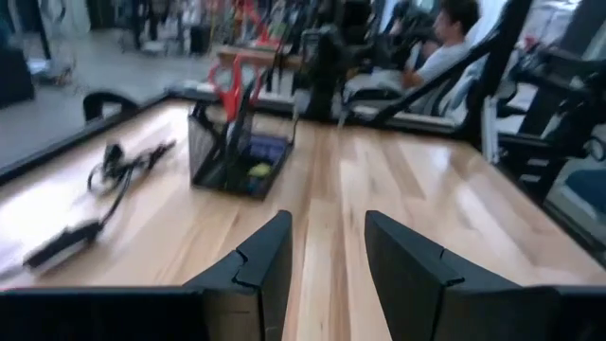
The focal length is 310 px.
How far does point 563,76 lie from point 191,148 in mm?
811

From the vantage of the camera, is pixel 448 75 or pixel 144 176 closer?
pixel 144 176

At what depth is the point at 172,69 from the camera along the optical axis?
389.7 cm

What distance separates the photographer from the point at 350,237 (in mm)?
353

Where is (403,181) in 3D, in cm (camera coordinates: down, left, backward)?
(1.2, -16.0, -49.8)

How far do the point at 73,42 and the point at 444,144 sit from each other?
16.561ft

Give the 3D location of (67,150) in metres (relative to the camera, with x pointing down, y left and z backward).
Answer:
(-0.035, 0.350, -0.446)

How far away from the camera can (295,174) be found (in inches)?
18.85

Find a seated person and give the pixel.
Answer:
[443,53]

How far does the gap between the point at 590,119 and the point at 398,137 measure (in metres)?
0.427

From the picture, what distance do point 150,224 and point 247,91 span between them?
0.215 metres

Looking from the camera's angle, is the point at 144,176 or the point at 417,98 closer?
the point at 144,176

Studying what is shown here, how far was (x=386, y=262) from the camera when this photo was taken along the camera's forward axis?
85 millimetres

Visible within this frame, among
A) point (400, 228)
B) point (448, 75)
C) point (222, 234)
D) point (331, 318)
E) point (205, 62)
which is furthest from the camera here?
point (205, 62)

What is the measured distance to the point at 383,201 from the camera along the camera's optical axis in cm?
43.4

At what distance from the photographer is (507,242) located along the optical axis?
37.8cm

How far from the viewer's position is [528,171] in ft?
2.384

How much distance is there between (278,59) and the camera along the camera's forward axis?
162.0 cm
